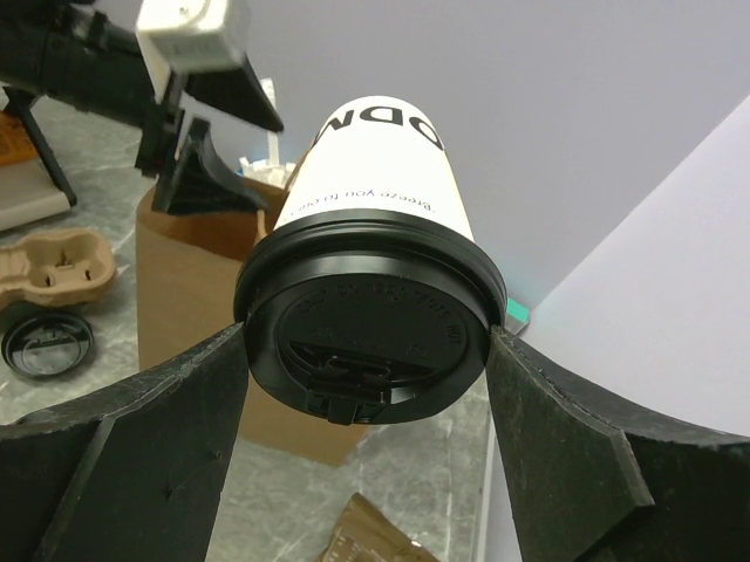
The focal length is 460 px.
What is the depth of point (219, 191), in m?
0.325
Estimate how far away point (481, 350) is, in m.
0.144
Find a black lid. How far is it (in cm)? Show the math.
Position in the image: (368, 307)
Endpoints: (236, 316), (503, 316)
Size in pixels = 503 - 236 = 267 px
True size ≈ 8.3 cm
Depth = focal length * true size / size in pixels = 460 * 8.3 / 267 = 14.3 cm
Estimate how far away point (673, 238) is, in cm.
57.4
